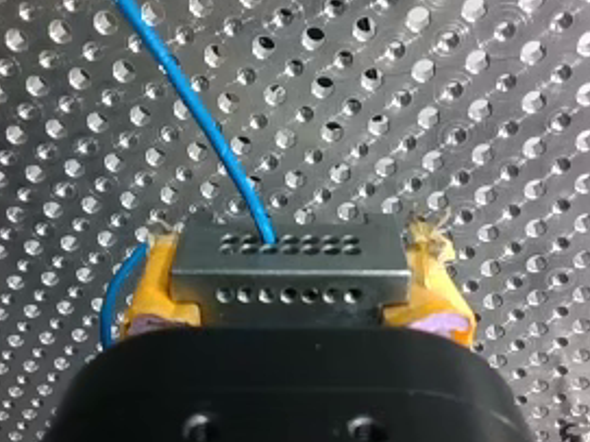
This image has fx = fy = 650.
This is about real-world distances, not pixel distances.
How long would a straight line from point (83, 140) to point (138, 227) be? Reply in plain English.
The actual distance between point (83, 140) and point (138, 227) is close to 4.9 centimeters.
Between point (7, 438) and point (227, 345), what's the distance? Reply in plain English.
The 3D distance between point (7, 438) and point (227, 345) comes to 39.1 centimeters.
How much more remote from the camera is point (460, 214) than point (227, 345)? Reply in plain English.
Depth-wise, point (460, 214) exceeds point (227, 345) by 20.1 centimeters.
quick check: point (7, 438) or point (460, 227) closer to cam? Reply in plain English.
Of point (7, 438) and point (460, 227), the lower depth value goes to point (460, 227).
